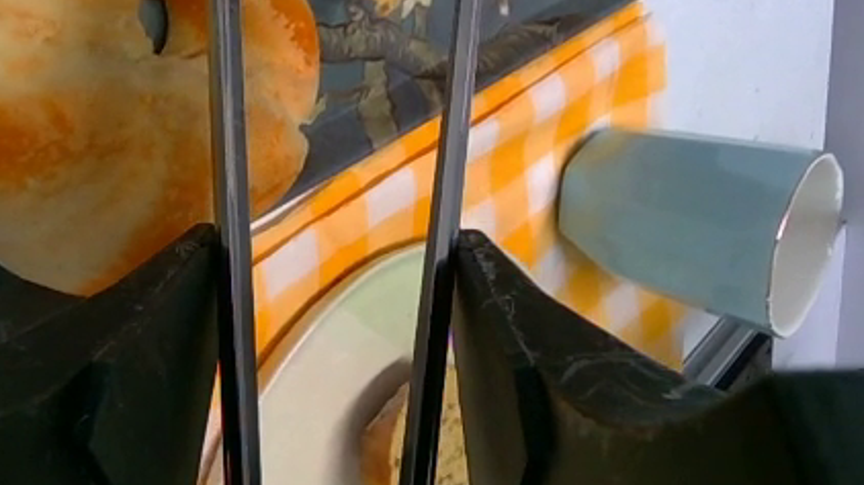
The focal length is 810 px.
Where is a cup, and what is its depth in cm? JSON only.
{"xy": [719, 224], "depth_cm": 33.6}
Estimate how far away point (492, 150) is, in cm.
34.8
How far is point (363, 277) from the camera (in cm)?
29.9
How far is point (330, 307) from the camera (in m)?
0.291
